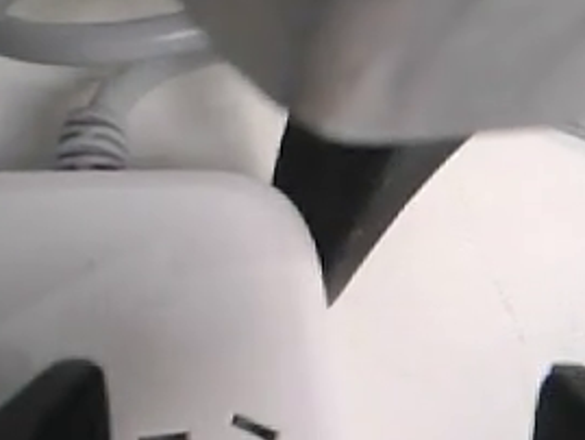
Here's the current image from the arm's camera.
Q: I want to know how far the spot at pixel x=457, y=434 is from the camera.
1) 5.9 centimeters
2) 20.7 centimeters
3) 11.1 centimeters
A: 2)
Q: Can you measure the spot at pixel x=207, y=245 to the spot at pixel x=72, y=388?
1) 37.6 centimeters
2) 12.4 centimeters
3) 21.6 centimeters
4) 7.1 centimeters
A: 4)
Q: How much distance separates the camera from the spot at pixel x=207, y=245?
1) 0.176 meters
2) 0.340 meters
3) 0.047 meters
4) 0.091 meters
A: 1)
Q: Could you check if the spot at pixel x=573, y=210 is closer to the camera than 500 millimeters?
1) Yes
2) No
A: 1)
